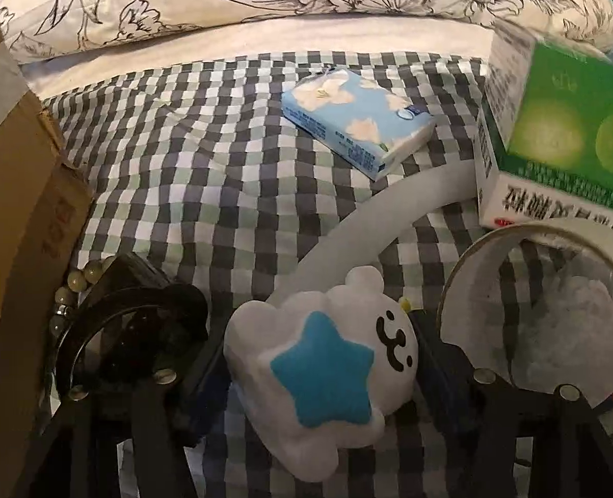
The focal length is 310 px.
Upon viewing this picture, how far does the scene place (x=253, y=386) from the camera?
0.08 metres

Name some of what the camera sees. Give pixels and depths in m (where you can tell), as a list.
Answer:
- white plush toy [330,370]: 0.073 m
- white headband [366,218]: 0.136 m
- blue tissue pack [361,121]: 0.148 m
- bead bracelet [81,284]
- checked bedsheet [172,172]: 0.155 m

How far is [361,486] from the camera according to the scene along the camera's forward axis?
0.09m

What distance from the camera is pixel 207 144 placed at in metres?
0.17

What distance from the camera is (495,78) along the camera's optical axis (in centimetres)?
10.3

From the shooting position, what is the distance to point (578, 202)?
81 mm

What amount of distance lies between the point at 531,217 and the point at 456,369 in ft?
0.22

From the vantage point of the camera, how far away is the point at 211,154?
0.16 m

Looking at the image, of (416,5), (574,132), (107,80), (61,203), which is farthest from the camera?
(416,5)

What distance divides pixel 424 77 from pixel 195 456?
0.25 m

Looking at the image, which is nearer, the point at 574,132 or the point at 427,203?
the point at 574,132

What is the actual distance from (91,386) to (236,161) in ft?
0.43

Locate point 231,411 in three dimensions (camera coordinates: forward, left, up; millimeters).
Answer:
(109, 30, -63)

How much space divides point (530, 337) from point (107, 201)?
228mm

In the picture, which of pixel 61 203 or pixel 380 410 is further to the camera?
pixel 61 203

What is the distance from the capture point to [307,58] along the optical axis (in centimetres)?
20.5

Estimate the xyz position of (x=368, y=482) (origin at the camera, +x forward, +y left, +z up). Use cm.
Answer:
(9.1, -2.2, -8.7)

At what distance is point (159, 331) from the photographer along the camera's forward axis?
100 millimetres
